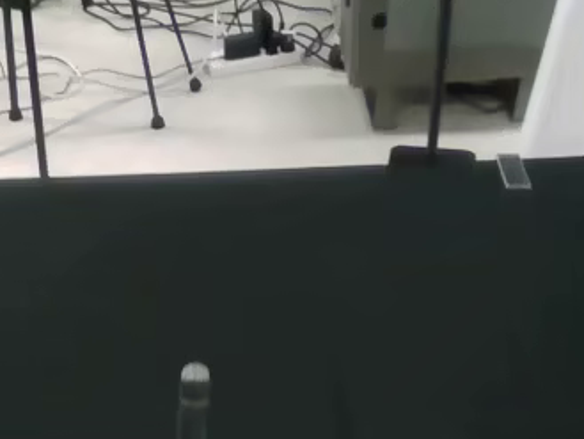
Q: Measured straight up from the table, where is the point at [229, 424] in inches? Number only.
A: 0.0
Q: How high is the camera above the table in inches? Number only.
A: 17.3
